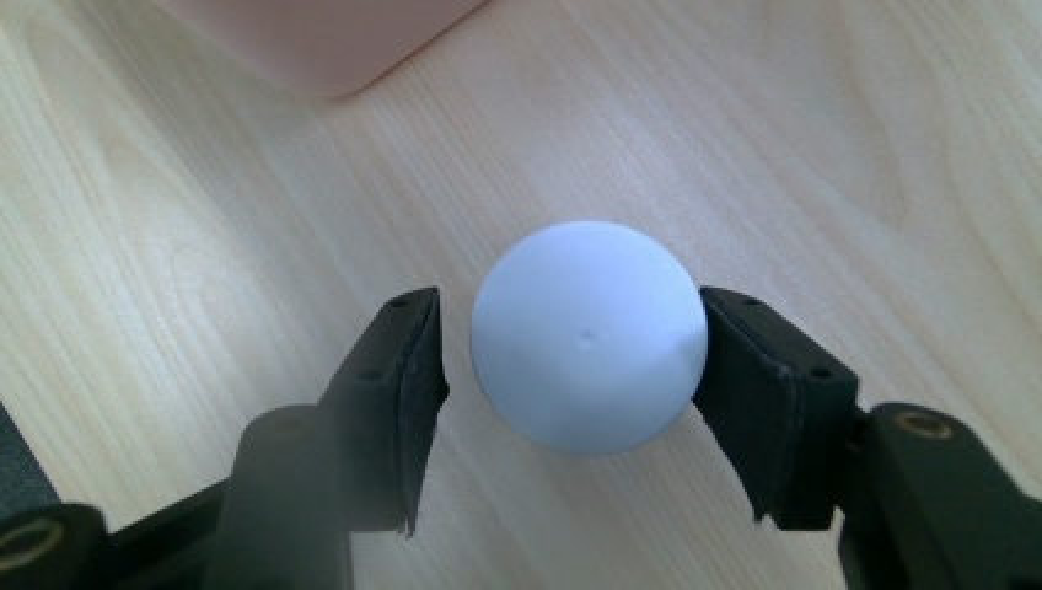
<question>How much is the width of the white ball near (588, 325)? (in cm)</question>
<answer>The white ball near (588, 325) has a width of 3.7 cm.</answer>
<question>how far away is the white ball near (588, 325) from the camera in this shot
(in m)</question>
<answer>From the lens, the white ball near (588, 325) is about 0.083 m away.</answer>
